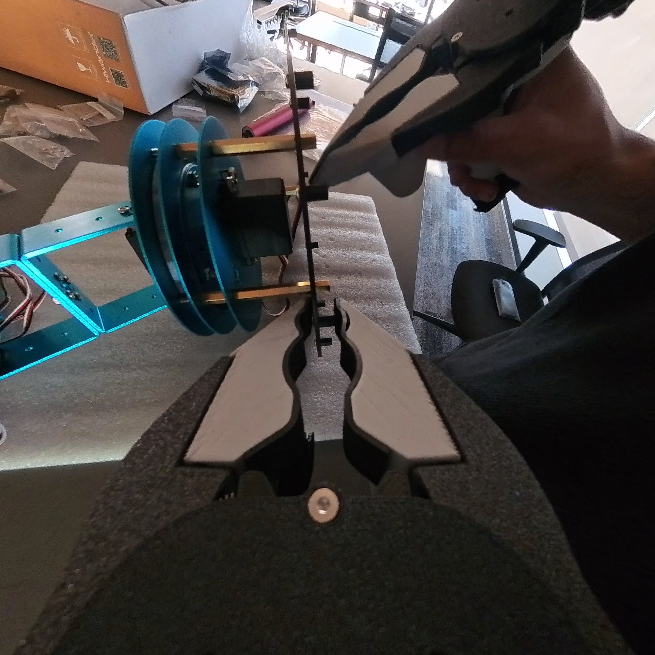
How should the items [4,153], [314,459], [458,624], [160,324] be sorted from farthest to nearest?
[4,153]
[160,324]
[314,459]
[458,624]

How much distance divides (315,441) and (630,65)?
307.1 cm

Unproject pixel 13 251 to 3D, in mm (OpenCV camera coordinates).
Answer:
(-139, -34, 122)

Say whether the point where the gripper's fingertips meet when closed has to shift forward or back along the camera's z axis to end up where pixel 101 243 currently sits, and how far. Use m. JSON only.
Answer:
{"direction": "forward", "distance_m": 0.077}

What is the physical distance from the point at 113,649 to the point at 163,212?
126 mm

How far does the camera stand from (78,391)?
6.70 inches

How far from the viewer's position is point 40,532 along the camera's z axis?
0.138 metres

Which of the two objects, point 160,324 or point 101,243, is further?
point 101,243

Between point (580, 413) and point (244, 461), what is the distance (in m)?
0.193

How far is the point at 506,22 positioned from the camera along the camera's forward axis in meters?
0.136

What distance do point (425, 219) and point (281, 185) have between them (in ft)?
8.013

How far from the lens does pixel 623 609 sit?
0.127 meters

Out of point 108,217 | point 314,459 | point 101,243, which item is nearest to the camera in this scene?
point 108,217

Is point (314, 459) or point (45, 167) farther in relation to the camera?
point (45, 167)

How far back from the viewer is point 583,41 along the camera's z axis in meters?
2.324

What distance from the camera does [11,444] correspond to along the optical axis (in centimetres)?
15.1

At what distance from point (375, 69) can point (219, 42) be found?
1884 millimetres

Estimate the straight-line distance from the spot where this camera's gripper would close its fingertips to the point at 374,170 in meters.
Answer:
0.097

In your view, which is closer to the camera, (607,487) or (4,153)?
(607,487)

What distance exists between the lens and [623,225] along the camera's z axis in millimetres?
217

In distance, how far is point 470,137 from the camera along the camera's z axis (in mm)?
168

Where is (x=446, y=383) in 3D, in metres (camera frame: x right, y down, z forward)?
(0.036, 0.017, 0.083)

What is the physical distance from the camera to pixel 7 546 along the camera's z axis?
13.3cm

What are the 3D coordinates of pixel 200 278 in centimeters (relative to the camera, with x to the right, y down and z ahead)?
(-6.4, -2.5, 13.8)

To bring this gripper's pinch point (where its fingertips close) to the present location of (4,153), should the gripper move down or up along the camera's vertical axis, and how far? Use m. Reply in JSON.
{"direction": "up", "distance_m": 0.155}

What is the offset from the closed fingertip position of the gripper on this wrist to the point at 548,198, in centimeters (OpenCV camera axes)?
(17.2, -8.6, 6.1)

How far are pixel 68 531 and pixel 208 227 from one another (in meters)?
0.169
